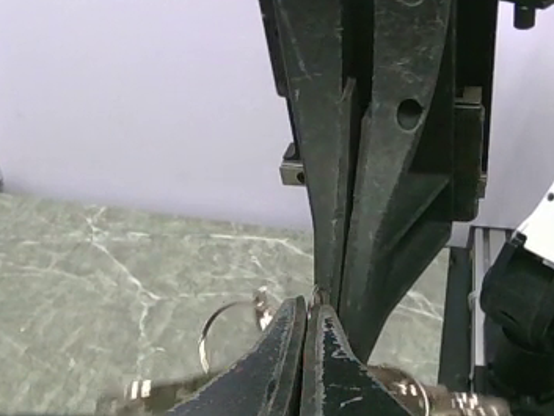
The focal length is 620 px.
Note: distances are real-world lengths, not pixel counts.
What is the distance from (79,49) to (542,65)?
0.591 metres

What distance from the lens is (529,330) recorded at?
47.0 cm

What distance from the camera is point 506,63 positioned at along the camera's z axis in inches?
28.02

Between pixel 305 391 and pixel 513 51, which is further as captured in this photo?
pixel 513 51

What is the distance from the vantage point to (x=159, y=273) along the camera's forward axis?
29.35 inches

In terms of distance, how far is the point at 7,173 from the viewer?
3.234 feet

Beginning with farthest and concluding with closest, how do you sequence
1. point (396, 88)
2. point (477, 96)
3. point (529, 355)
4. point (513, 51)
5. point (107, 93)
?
1. point (107, 93)
2. point (513, 51)
3. point (529, 355)
4. point (477, 96)
5. point (396, 88)

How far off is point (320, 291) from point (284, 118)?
2.141ft

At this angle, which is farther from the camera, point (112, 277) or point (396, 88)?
point (112, 277)

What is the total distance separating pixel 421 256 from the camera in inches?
8.25

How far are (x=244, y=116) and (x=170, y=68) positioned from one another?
0.371ft

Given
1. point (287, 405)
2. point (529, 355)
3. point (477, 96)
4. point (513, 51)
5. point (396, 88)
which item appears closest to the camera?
point (287, 405)

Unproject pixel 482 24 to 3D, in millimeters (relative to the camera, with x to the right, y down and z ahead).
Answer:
(66, -59, 195)

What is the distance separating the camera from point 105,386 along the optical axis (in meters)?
0.586

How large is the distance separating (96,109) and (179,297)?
0.331 m

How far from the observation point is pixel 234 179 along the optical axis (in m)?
0.878

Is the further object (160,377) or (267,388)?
(160,377)

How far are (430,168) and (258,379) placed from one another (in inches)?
4.67

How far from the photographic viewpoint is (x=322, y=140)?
182 mm

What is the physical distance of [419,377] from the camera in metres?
0.576

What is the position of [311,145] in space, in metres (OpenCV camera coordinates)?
(0.011, -0.018, 0.184)

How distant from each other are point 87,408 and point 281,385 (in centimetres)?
52.4

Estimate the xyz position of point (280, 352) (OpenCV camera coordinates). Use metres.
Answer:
(0.001, 0.026, 0.108)
